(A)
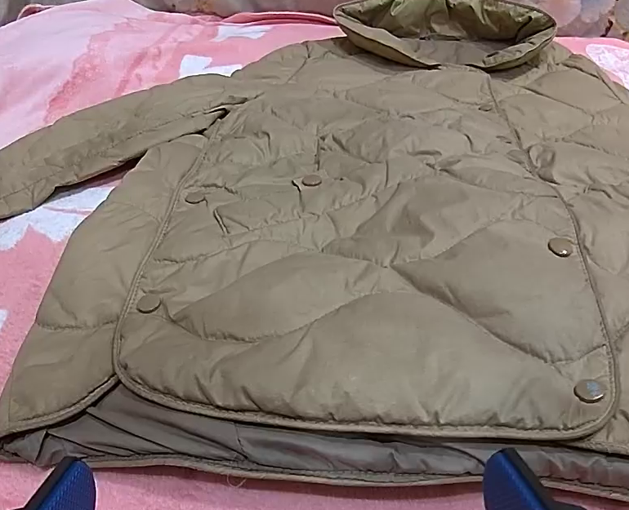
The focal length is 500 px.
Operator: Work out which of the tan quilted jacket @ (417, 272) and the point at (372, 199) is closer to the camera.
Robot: the tan quilted jacket @ (417, 272)
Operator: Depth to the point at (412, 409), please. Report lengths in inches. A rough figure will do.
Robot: roughly 7 inches
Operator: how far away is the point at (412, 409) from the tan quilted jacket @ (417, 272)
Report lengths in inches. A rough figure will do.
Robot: roughly 3 inches
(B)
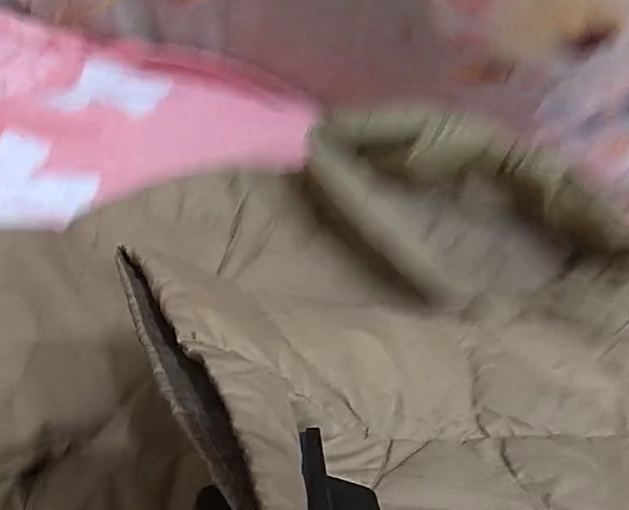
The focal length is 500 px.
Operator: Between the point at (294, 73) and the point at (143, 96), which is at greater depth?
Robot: the point at (294, 73)
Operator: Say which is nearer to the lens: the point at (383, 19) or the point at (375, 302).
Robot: the point at (375, 302)
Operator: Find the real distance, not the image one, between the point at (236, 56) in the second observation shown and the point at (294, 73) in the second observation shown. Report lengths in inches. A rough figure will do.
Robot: roughly 2 inches
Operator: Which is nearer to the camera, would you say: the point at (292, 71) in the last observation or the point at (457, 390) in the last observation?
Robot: the point at (457, 390) in the last observation
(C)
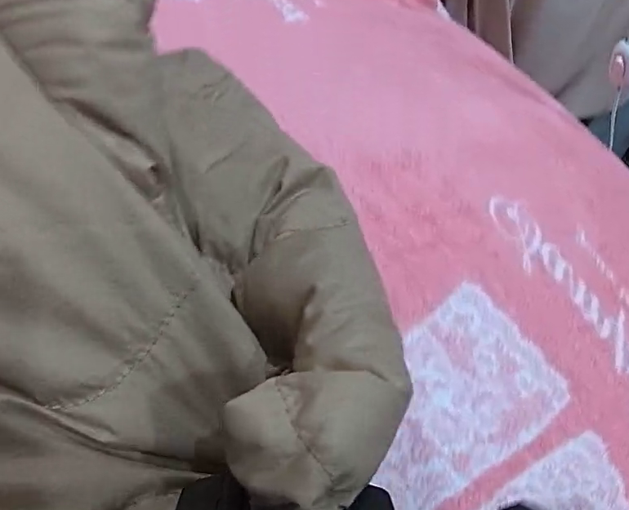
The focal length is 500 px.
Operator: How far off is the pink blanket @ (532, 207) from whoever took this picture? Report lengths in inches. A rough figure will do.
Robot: roughly 14 inches
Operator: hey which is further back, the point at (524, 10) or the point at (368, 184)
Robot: the point at (524, 10)
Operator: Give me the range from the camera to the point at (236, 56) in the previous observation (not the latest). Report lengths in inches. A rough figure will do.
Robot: roughly 17 inches
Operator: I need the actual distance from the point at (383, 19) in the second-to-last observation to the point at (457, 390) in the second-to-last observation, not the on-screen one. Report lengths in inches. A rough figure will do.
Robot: roughly 12 inches
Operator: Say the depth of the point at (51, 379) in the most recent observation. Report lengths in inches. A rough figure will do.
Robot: roughly 5 inches
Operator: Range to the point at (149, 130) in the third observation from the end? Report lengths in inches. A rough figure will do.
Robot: roughly 16 inches
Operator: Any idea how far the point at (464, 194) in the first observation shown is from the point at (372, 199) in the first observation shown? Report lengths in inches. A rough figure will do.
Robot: roughly 2 inches
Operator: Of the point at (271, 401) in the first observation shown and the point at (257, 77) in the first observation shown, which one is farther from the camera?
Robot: the point at (257, 77) in the first observation shown
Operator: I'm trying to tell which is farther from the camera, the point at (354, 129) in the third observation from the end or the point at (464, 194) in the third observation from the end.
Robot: the point at (354, 129) in the third observation from the end
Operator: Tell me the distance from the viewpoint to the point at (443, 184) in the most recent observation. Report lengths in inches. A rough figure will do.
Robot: roughly 14 inches
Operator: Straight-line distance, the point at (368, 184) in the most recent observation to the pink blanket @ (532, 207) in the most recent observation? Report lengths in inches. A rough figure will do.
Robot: roughly 6 inches
